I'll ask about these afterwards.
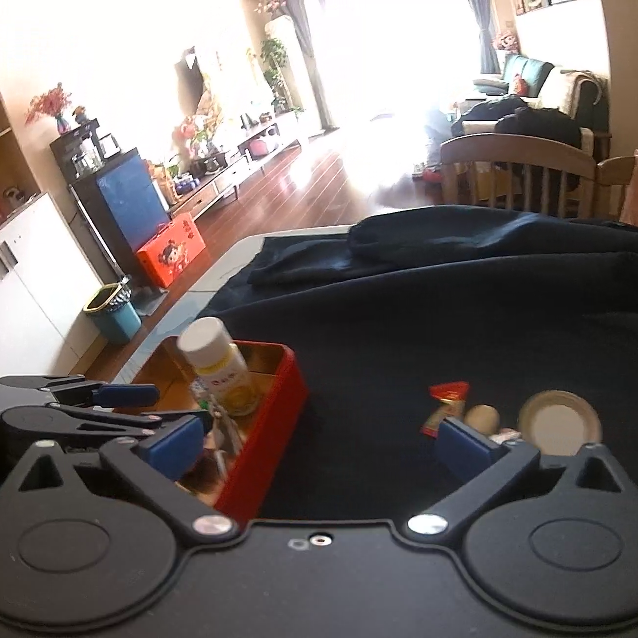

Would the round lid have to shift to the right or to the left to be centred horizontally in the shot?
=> right
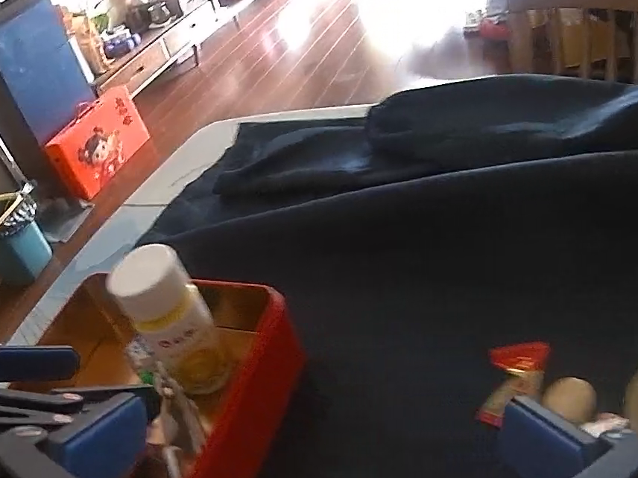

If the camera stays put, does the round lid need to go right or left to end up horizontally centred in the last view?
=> right
